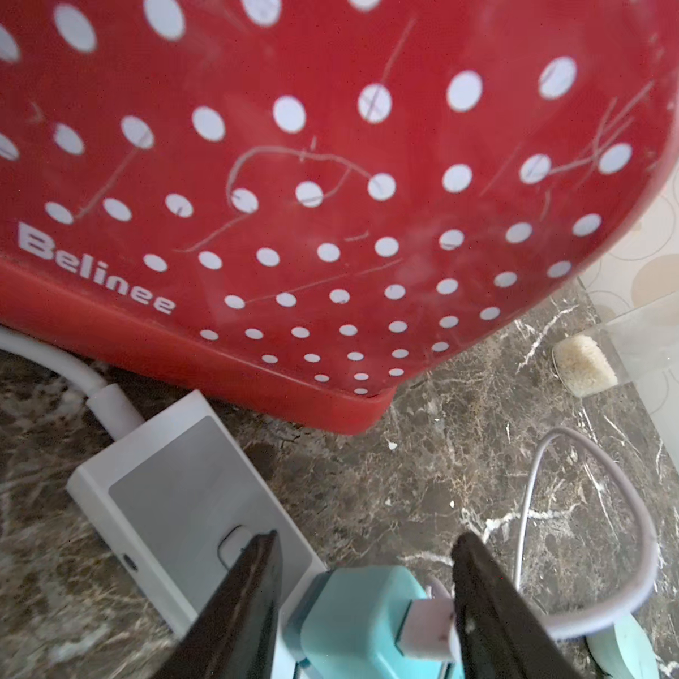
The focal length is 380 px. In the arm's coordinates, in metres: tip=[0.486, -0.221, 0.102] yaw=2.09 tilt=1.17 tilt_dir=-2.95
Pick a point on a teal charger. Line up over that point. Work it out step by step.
Teal charger: at (361, 618)
Spot straight below the gripper: (233, 574)
Gap right in the image ≈ 0.015 m
Gap up in the image ≈ -0.013 m
Image right, in the arm's axes = (cos(yaw), sin(yaw)) = (cos(2.09), sin(2.09)) = (-0.496, 0.868)
Image up, in the arm's axes = (-sin(yaw), cos(yaw)) = (-0.868, -0.496)
Move = gap right × image right + gap up × image up = 0.015 × (-0.496, 0.868) + (-0.013) × (-0.868, -0.496) = (0.004, 0.019) m
Target = tip + move = (0.486, -0.221) + (0.004, 0.019) = (0.490, -0.202) m
Distance to move = √(0.004² + 0.019²) = 0.019 m
Already lined up (within 0.02 m)? 0.019 < 0.02, so yes
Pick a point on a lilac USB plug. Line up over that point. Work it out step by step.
Lilac USB plug: at (432, 626)
Spot straight below the gripper: (233, 574)
Gap right in the image ≈ 0.027 m
Gap up in the image ≈ -0.015 m
Image right, in the arm's axes = (cos(yaw), sin(yaw)) = (cos(2.09), sin(2.09)) = (-0.496, 0.868)
Image up, in the arm's axes = (-sin(yaw), cos(yaw)) = (-0.868, -0.496)
Move = gap right × image right + gap up × image up = 0.027 × (-0.496, 0.868) + (-0.015) × (-0.868, -0.496) = (0.000, 0.031) m
Target = tip + move = (0.486, -0.221) + (0.000, 0.031) = (0.486, -0.190) m
Distance to move = √(0.000² + 0.031²) = 0.031 m
Already lined up (within 0.02 m)? 0.031 ≥ 0.02, so no
